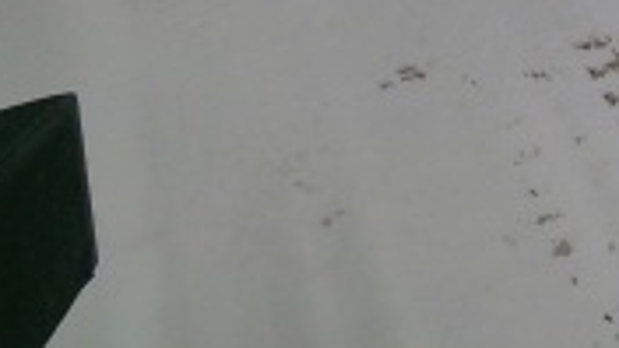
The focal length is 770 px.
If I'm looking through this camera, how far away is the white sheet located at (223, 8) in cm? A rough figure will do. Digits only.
26
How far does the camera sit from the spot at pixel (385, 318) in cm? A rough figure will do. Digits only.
21
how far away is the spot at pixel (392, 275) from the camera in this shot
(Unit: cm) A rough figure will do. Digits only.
22
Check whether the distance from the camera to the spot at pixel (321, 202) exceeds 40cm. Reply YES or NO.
NO
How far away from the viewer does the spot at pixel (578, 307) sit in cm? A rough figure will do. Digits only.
21
